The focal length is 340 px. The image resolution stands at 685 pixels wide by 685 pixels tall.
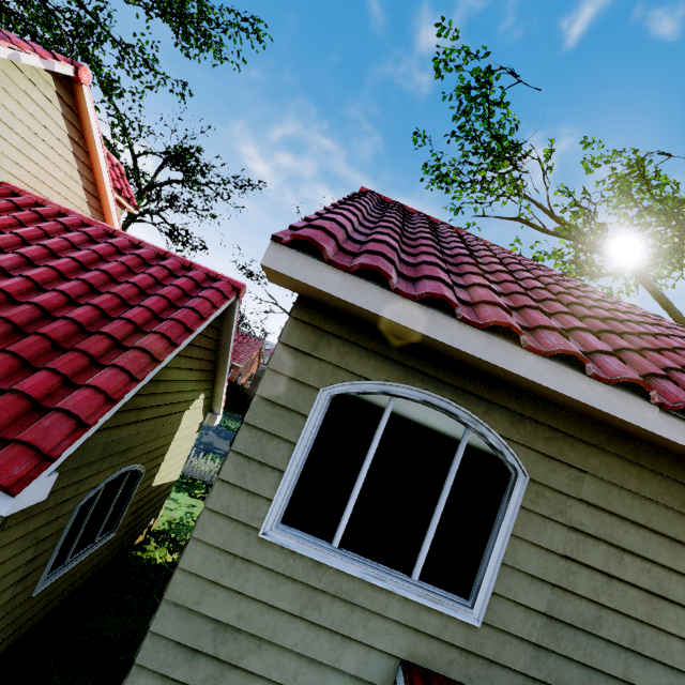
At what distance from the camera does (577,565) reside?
2992 mm

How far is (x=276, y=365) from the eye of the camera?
3.00 meters

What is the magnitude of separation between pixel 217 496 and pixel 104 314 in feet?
13.2

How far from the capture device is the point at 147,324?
546 centimetres

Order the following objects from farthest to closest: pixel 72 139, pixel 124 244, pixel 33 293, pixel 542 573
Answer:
1. pixel 72 139
2. pixel 124 244
3. pixel 33 293
4. pixel 542 573

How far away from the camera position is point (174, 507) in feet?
35.4

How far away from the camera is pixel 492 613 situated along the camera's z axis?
9.50ft

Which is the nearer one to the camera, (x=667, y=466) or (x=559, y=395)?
(x=559, y=395)

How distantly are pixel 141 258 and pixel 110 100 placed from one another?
1597cm

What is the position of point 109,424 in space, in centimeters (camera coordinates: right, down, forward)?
(-339, 119, 499)

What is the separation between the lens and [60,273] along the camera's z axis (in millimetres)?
5629

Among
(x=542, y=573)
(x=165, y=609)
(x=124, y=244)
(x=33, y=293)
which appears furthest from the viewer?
(x=124, y=244)

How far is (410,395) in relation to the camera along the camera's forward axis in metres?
3.03

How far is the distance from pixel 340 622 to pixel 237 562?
0.98 meters

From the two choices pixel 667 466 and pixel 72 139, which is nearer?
pixel 667 466

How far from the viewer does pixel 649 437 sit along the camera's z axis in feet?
9.46

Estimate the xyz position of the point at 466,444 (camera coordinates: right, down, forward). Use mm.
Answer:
(1115, 922, 3090)

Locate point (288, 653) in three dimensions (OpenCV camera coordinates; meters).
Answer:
(-0.44, 2.51, 2.77)

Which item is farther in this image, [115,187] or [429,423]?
[115,187]

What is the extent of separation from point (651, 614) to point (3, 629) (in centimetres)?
748

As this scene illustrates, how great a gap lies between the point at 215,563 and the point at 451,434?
2262mm

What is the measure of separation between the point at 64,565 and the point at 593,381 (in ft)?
25.2

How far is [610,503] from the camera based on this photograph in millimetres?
3061
